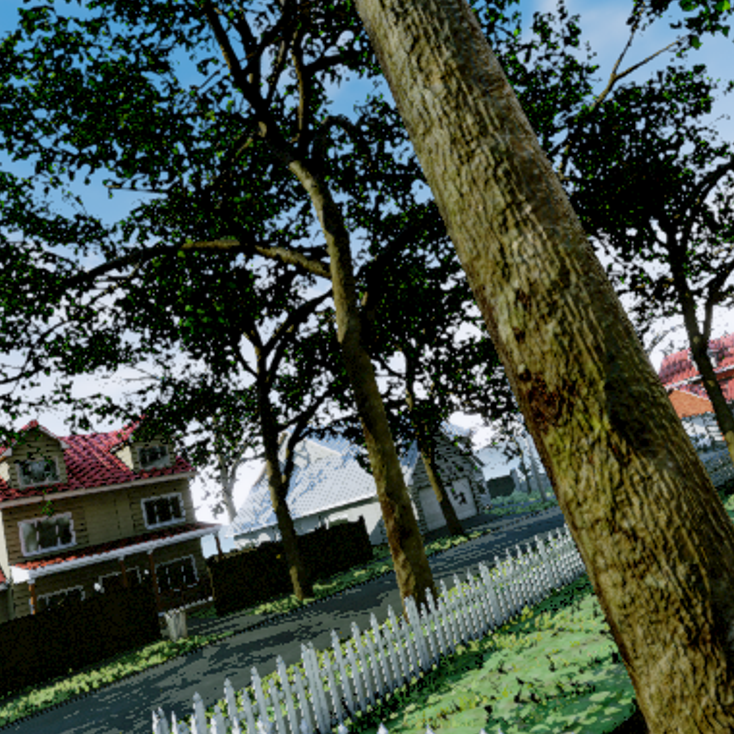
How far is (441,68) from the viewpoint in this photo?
5.19m

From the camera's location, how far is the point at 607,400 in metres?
4.40

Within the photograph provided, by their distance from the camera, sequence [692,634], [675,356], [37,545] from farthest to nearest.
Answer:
[675,356] → [37,545] → [692,634]

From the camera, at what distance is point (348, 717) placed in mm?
8160

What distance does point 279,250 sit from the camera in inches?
627

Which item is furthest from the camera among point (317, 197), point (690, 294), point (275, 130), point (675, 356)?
point (675, 356)

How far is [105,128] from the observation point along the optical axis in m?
11.6

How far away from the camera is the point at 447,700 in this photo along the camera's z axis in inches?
297

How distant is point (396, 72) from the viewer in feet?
17.9

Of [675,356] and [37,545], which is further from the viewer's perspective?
[675,356]

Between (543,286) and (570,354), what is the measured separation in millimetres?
559

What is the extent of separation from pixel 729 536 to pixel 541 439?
1.43 m

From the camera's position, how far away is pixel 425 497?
3445 cm

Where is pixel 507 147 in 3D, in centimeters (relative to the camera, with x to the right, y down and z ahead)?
(114, -178, 499)

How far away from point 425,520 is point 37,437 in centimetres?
1923

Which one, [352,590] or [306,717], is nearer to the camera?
[306,717]

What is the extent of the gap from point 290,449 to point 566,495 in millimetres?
19315

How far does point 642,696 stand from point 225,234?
17.1 meters

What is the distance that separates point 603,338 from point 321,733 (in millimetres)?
6028

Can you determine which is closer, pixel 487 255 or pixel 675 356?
pixel 487 255

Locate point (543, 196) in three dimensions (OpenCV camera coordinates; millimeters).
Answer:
(1411, -1357, 4865)

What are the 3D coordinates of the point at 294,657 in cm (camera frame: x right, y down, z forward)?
(-155, 633, 1345)

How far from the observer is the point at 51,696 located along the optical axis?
1644cm
